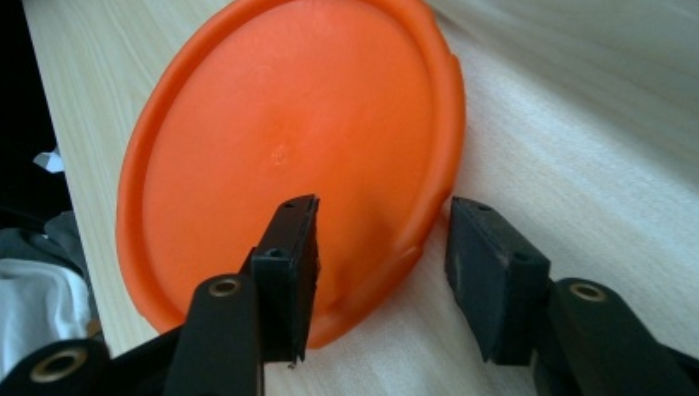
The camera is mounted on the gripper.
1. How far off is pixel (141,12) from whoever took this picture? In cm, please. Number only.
24.8
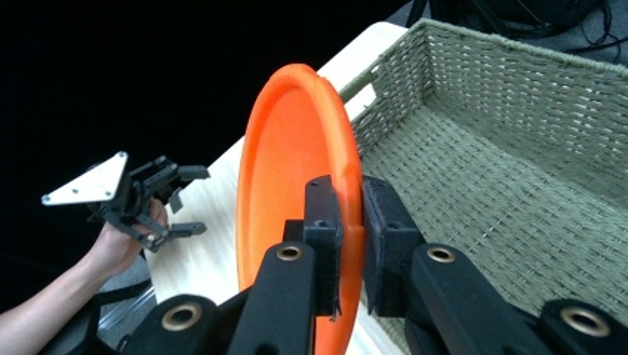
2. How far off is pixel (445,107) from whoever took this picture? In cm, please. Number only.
43.2
